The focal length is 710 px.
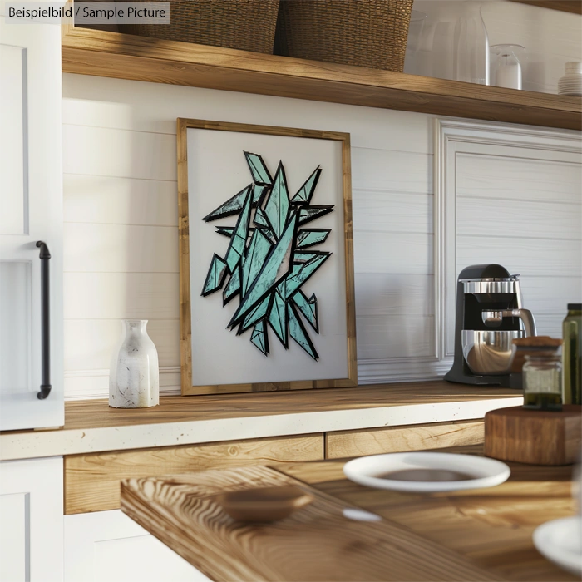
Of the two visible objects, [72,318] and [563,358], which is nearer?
[563,358]

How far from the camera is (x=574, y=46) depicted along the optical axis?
2.78 meters

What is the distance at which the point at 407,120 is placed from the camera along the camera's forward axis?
245 centimetres

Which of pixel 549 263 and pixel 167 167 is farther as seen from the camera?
pixel 549 263

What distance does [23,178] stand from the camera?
4.89ft

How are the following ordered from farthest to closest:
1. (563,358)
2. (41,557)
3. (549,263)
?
(549,263), (41,557), (563,358)

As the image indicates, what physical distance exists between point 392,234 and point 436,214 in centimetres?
19

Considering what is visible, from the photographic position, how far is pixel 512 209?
2.64 meters

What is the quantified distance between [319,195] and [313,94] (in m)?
0.32

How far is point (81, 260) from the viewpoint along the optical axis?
2.01m

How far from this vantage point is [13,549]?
56.1 inches

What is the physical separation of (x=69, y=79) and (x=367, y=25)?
2.91 feet

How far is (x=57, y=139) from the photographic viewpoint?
151cm

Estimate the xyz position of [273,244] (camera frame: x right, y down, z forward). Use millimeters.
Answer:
(-53, -143, 2189)

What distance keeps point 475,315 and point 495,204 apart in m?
0.59

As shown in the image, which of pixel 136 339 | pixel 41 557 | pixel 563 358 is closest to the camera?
pixel 563 358

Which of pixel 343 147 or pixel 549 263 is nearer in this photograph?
pixel 343 147

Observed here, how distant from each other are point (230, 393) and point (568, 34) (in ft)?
6.40

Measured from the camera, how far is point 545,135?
2.71 metres

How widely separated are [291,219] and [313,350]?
1.36ft

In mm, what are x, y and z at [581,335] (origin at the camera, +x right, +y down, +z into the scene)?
(437, 67, 1063)

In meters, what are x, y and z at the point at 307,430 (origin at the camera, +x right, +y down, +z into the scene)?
(0.04, 0.33, 1.68)

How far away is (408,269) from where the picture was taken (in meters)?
2.45
